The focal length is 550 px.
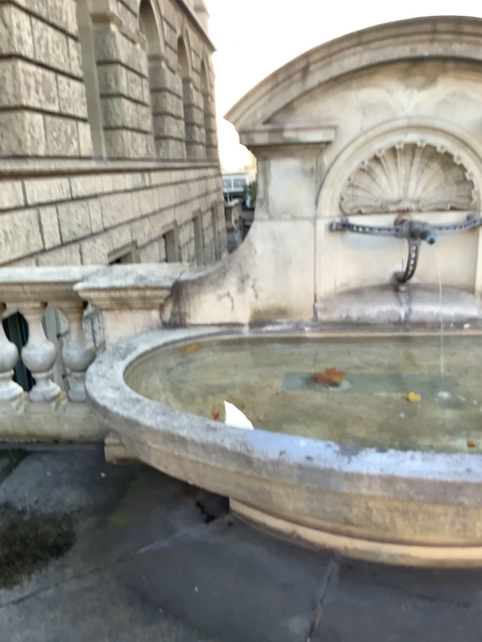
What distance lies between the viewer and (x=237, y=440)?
1754 mm

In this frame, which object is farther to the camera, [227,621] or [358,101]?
[358,101]

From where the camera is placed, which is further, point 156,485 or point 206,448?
point 156,485

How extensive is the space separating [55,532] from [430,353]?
206cm

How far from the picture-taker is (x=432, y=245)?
2894mm

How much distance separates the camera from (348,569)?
7.42 feet

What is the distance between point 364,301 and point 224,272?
76cm

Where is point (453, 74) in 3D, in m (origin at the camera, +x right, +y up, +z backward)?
(0.98, 1.13, -2.52)

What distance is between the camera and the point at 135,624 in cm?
204

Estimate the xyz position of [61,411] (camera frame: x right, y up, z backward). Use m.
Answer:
(-1.11, -0.56, -3.42)

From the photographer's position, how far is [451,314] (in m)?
2.83

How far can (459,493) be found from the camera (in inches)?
61.4

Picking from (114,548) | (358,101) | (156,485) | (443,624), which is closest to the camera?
(443,624)

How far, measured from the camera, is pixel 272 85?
2.50 m

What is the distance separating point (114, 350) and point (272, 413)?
86cm

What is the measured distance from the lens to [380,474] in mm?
1581

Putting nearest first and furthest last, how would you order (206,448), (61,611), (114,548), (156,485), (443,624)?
(206,448), (443,624), (61,611), (114,548), (156,485)

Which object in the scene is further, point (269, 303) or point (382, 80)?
point (269, 303)

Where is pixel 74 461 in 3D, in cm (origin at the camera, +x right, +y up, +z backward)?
(-96, -81, -320)

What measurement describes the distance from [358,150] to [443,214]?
54 cm

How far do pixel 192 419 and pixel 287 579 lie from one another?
0.85 metres

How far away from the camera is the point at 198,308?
2994mm

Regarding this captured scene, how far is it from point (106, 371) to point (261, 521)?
3.24 feet
